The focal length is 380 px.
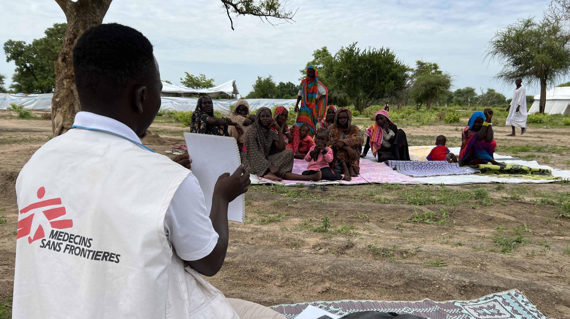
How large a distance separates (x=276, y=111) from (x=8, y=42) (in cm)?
3280

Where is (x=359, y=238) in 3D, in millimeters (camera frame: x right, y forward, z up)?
(666, 3402, -706)

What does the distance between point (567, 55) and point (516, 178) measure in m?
16.9

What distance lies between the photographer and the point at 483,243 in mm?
3316

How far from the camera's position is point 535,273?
2.72m

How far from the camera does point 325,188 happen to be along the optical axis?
17.9ft

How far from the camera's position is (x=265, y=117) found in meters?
6.02

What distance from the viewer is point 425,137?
11297mm

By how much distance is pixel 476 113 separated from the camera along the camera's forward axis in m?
6.50

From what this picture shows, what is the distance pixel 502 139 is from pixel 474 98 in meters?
51.6

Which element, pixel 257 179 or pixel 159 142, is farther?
pixel 159 142

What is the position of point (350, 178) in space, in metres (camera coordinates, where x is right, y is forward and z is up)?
(1.02, 5.91, -0.30)

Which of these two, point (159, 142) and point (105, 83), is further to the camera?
point (159, 142)

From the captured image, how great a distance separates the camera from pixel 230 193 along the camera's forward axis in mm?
1205

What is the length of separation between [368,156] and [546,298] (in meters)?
6.17

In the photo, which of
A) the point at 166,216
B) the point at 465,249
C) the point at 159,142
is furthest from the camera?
the point at 159,142

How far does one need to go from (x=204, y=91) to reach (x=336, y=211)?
92.4 ft

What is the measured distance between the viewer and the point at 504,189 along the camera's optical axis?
5348 mm

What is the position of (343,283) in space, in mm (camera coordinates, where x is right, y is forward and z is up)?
(392, 2549, -828)

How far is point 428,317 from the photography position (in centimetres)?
218

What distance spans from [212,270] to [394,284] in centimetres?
180

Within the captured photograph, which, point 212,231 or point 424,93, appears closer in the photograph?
point 212,231

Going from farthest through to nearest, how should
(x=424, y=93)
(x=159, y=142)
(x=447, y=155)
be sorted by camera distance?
(x=424, y=93) > (x=159, y=142) > (x=447, y=155)
